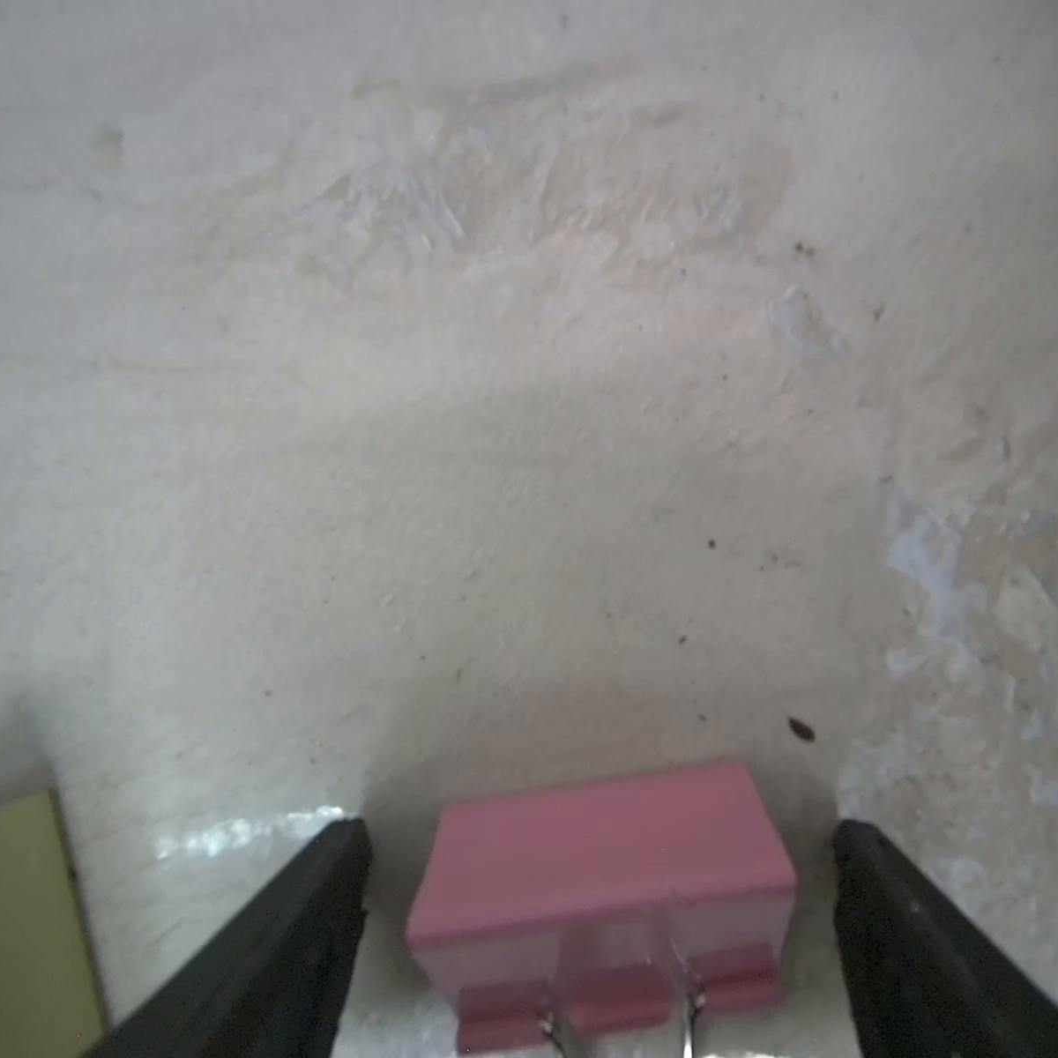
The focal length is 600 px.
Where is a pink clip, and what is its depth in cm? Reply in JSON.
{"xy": [604, 871], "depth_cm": 8.3}
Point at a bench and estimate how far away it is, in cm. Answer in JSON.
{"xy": [591, 439], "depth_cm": 10.6}
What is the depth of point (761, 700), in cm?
10.3
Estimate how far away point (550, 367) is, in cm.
10.7
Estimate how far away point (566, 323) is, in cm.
10.7
